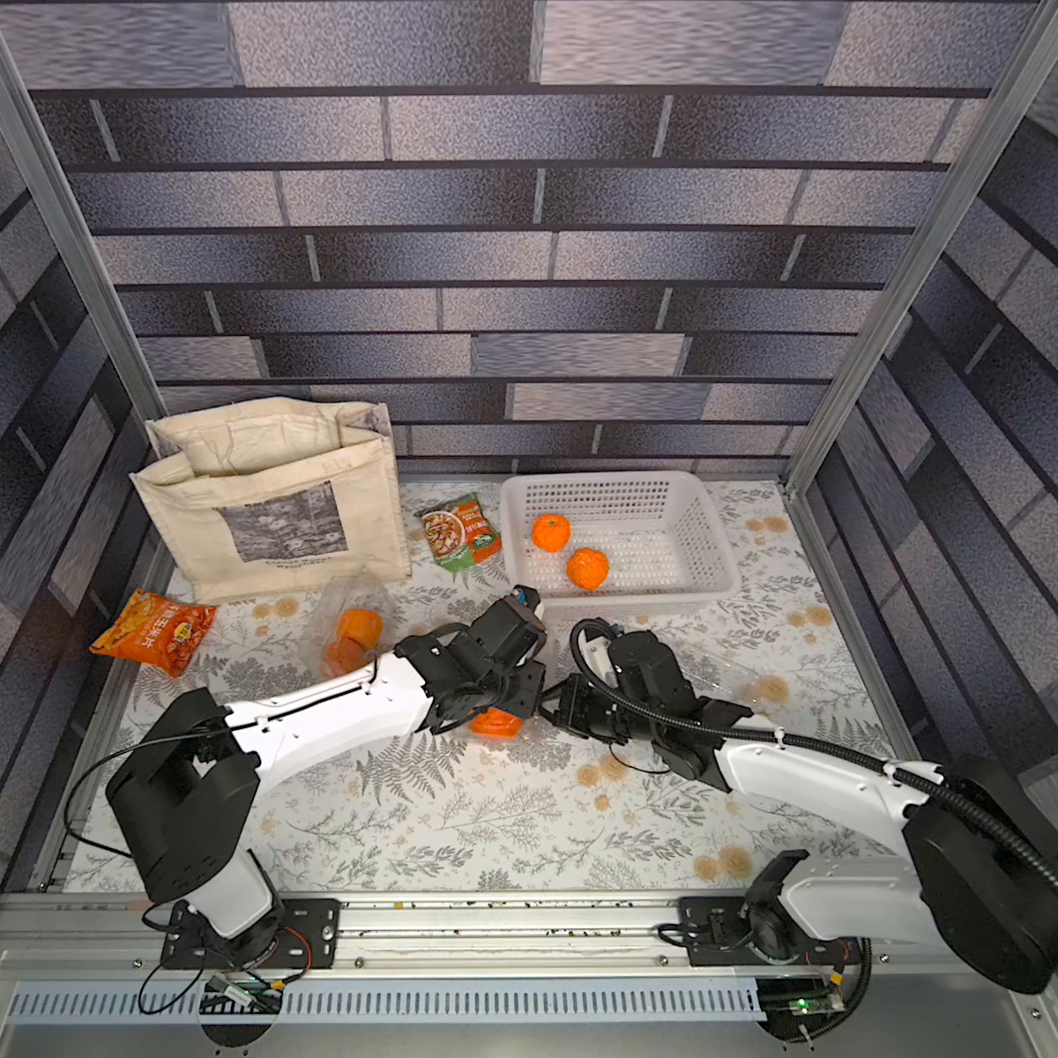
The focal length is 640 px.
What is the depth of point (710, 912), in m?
0.767
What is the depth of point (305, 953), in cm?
73.9
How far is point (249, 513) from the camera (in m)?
0.907
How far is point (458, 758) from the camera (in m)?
0.894
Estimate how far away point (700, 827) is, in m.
0.837
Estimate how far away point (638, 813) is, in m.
0.849
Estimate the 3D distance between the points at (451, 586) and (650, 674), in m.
0.471
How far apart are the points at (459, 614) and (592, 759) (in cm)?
30.2
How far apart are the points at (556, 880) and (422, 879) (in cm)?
16.7
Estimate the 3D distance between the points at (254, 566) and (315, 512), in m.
0.161
